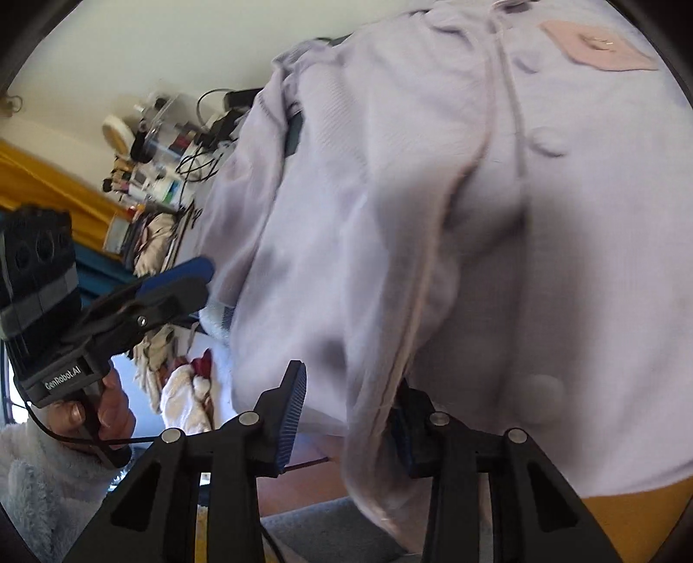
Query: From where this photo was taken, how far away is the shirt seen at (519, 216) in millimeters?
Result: 102 millimetres
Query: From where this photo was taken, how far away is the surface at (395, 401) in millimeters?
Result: 88 millimetres
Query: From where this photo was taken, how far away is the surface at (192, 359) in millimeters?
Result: 821 millimetres
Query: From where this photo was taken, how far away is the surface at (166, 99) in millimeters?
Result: 460 millimetres
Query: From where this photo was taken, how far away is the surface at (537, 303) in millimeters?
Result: 92 millimetres
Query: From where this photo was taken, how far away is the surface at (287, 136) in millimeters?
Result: 265 millimetres
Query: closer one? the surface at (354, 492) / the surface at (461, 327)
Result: The surface at (354, 492)
